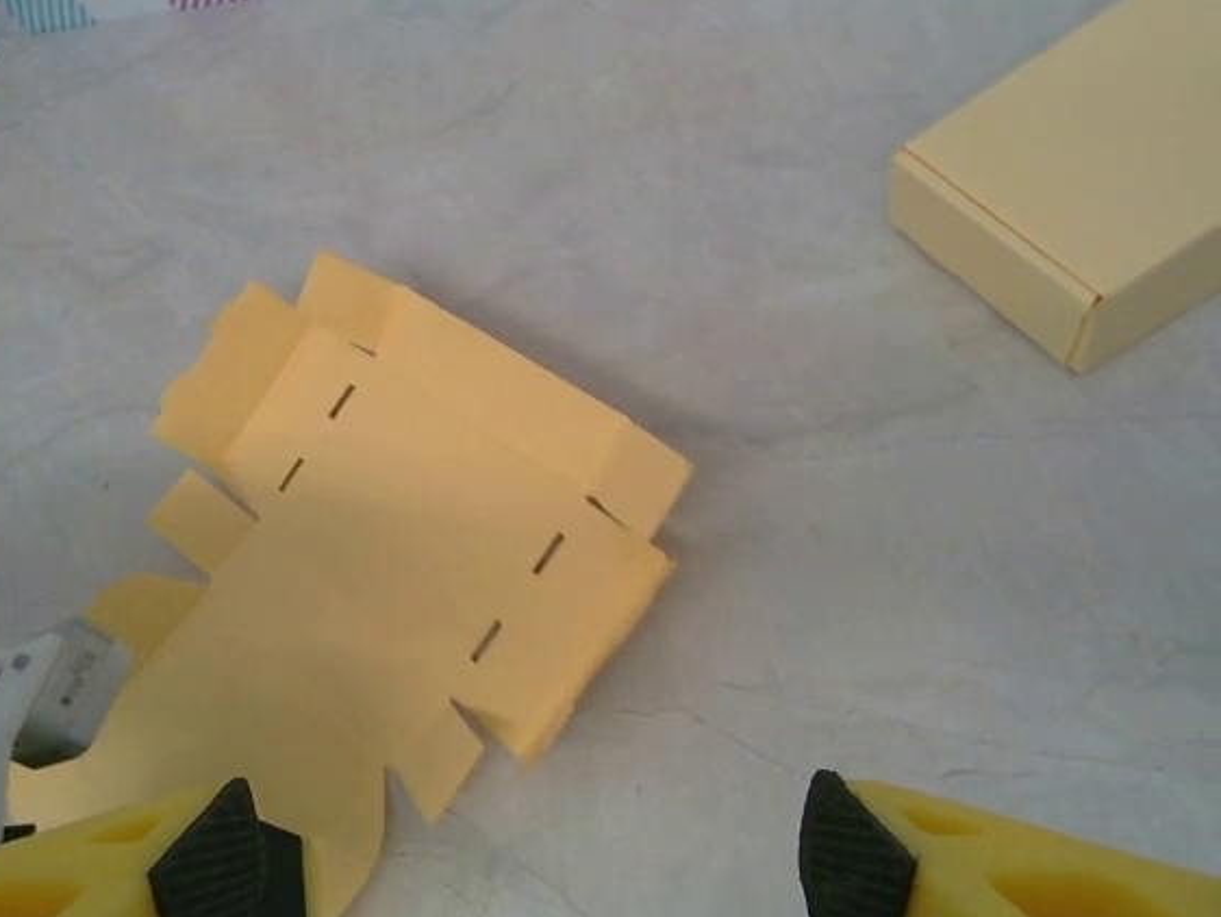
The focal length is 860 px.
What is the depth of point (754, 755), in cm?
31.1
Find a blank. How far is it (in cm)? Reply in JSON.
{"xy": [418, 546], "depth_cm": 38.8}
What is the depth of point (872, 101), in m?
0.410
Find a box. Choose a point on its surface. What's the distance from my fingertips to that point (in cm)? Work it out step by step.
Where the fingertips would meet: at (529, 827), depth ~ 9.3 cm
Box: at (1080, 187), depth ~ 31.1 cm
Forward = object depth - fingertip depth = 31.1 - 9.3 = 21.8 cm
Right of the fingertips ~ 20.6 cm
Down from the fingertips ~ -15.2 cm
Distance = sqrt(forward**2 + right**2 + down**2) = sqrt(21.8**2 + 20.6**2 + (-15.2)**2) = 33.6 cm
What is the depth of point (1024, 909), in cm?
7.0
